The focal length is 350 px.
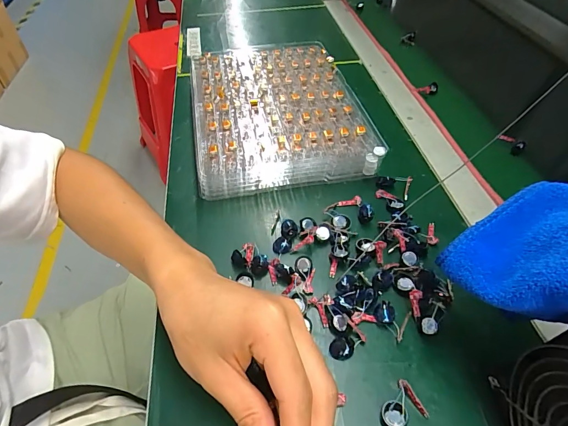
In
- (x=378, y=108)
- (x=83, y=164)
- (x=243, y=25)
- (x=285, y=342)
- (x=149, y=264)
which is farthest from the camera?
(x=243, y=25)

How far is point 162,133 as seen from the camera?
1.250 metres

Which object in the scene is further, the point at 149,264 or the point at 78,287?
the point at 78,287

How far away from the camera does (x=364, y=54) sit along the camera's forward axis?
1.893 ft

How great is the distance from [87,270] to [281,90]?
1013 mm

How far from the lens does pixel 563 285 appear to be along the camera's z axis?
0.178m

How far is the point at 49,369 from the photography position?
16.15 inches

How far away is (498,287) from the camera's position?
0.206m

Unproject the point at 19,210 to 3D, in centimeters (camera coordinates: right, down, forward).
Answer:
(-22.9, -0.2, 28.3)

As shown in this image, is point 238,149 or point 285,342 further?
point 238,149

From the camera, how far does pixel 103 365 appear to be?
1.416ft

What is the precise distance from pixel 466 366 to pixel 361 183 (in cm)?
19.2

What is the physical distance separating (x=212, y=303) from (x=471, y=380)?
19.5 centimetres

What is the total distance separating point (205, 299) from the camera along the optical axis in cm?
21.5

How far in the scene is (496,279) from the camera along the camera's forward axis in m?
0.211

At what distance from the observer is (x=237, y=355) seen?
0.662 feet

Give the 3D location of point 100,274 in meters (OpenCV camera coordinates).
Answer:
(-0.620, 0.206, 1.129)

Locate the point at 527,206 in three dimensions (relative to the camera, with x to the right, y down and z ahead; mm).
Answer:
(150, -4, 227)

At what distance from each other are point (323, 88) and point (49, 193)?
33.6 centimetres

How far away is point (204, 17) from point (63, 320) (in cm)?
60.6

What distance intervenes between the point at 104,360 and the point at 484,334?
425 mm

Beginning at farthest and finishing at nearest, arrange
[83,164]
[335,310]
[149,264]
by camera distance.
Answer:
[83,164], [335,310], [149,264]
